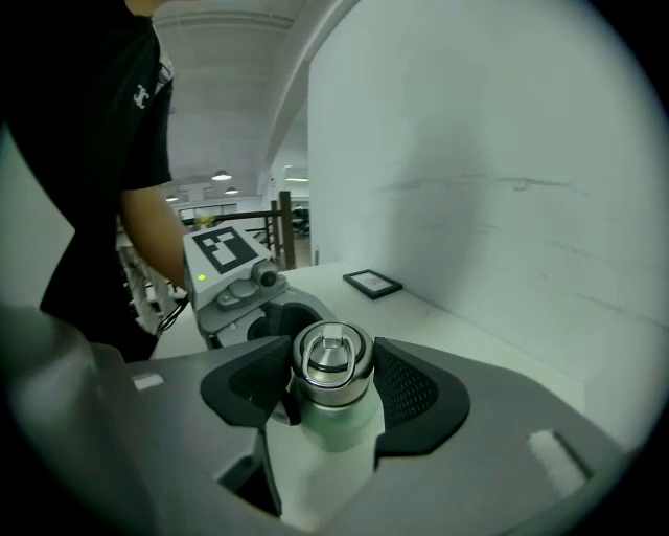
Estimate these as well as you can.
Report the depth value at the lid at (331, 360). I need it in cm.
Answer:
Around 7.7 cm
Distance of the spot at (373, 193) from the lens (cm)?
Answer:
Around 46.6 cm
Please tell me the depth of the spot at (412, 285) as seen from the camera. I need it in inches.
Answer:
Around 15.6 in
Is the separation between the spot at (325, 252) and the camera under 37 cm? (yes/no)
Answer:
No
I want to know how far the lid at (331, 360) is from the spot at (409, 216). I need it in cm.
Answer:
Around 38.9 cm
